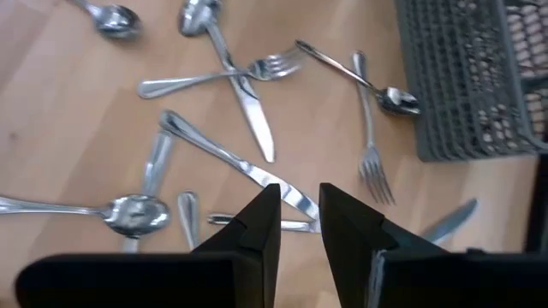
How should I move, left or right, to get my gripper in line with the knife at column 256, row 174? Left.
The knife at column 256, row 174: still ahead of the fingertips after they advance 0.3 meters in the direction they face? No.
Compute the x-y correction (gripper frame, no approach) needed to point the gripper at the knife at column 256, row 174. 0.028 meters to the left and 0.073 meters down.
